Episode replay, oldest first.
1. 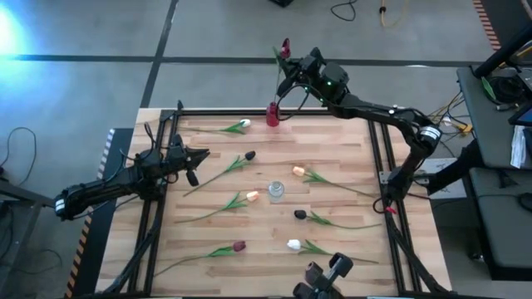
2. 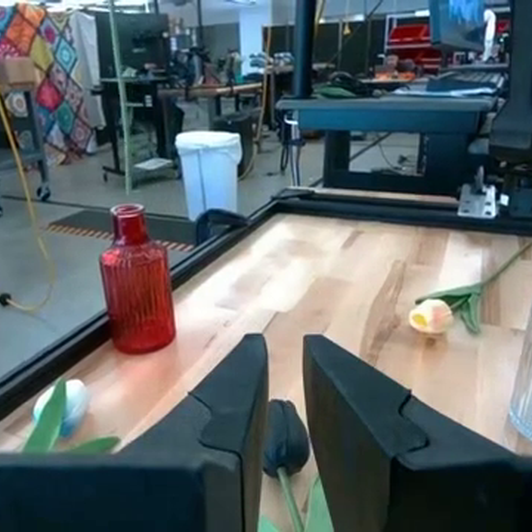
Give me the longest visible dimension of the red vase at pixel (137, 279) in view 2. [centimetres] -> 13.3
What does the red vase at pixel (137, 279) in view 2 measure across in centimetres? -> 5.9
